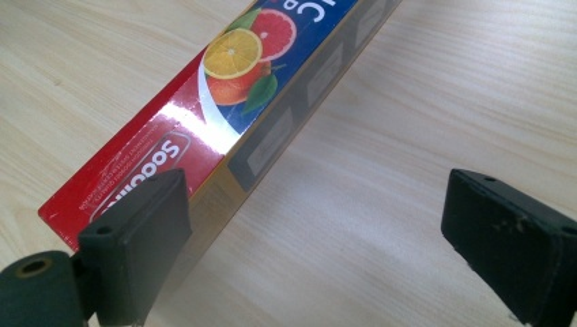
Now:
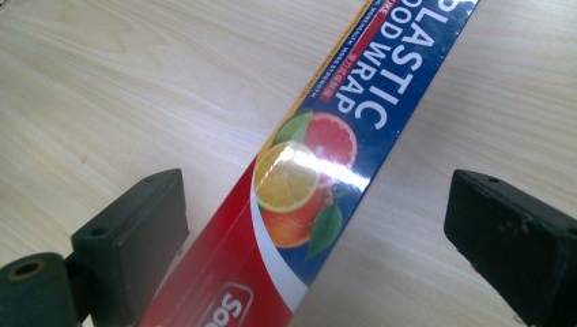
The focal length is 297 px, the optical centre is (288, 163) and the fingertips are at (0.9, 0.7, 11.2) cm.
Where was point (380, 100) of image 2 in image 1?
[320, 1]
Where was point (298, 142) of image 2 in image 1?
[246, 29]
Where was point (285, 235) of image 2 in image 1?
[225, 95]
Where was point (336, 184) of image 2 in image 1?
[275, 59]
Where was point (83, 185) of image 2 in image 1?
[54, 104]
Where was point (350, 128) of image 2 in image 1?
[292, 21]
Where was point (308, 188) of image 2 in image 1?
[250, 61]
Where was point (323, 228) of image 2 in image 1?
[259, 91]
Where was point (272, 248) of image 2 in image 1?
[213, 105]
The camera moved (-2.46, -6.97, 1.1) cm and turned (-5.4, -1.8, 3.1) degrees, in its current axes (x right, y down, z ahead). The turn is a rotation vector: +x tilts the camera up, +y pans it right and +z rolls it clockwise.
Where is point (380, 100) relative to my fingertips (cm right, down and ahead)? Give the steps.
Same point in image 1: (320, 1)
Lens distortion: small
Without the rotation = (320, 1) rotated by (5.4, 1.8, -3.1) degrees = (321, -40)
Disparity in y = -40 - 100 = -140 px
Pixels from centre = -40 - 163 = -203 px
Depth = (focal length · move down - pixels from centre · move ahead) / disparity = (297 · (-6.97) - (-203) · 1.1) / (-140) = (-2070.09 - (-223.3)) / (-140) = -1846.79 / (-140) = 13.2 cm
Right of the camera = (x - centre x) · depth / focal length = (380 - 288) · 13.2 / 297 = 4.1 cm
Down from the camera = (y - centre y) · depth / focal length = (100 - 163) · 13.2 / 297 = -2.8 cm
Offset = (right, down, depth) - fingertips = (4.1, -2.8, 13.2) - (0.9, 0.7, 11.2) = (3.2, -3.5, 2.0) cm
Is that point where the fingertips would close? no
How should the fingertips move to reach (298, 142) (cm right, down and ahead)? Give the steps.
Same point in image 1: (246, 29)
Lens distortion: small
Without the rotation = (246, 29) rotated by (5.4, 1.8, -3.1) degrees = (245, -3)
Disparity in y = -3 - 142 = -145 px
Pixels from centre = -3 - 163 = -166 px
Depth = (focal length · move down - pixels from centre · move ahead) / disparity = (297 · (-6.97) - (-166) · 1.1) / (-145) = (-2070.09 - (-182.6)) / (-145) = -1887.49 / (-145) = 13.0 cm
Right of the camera = (x - centre x) · depth / focal length = (298 - 288) · 13.0 / 297 = 0.4 cm
Down from the camera = (y - centre y) · depth / focal length = (142 - 163) · 13.0 / 297 = -0.9 cm
Offset = (right, down, depth) - fingertips = (0.4, -0.9, 13.0) - (0.9, 0.7, 11.2) = (-0.5, -1.6, 1.8) cm
Is that point where the fingertips would close? no
